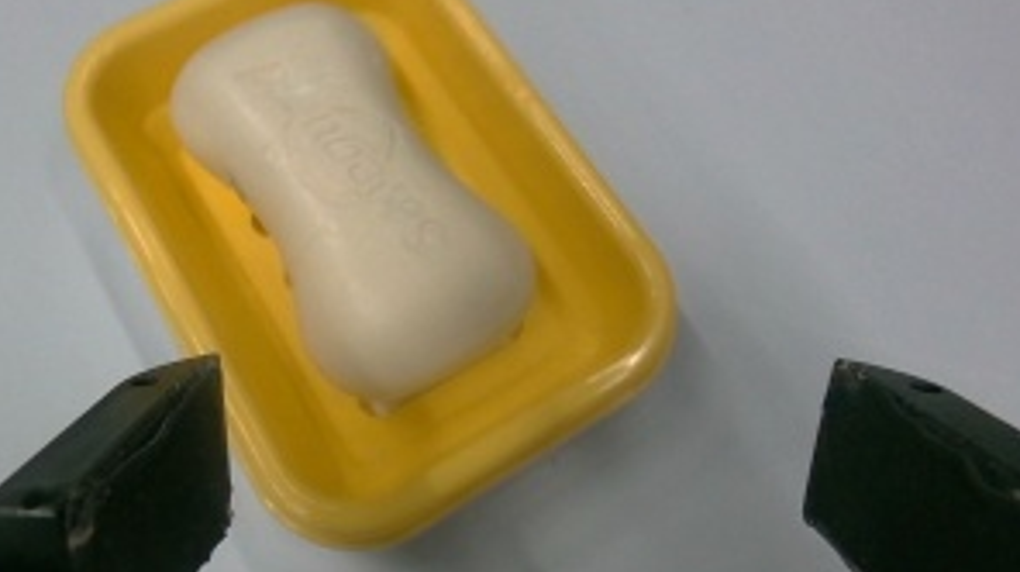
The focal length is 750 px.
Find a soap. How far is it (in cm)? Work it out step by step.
Location: (353, 194)
Opposite edges: (242, 20), (462, 366)
Size in pixels = sqrt((462 - 242)^2 + (366 - 20)^2) = 410 px
Actual size ≈ 9.1 cm
Depth = focal length * actual size / size in pixels = 750 * 9.1 / 410 = 16.6 cm
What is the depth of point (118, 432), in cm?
7.2
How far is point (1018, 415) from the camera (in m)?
0.186
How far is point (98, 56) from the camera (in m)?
0.167
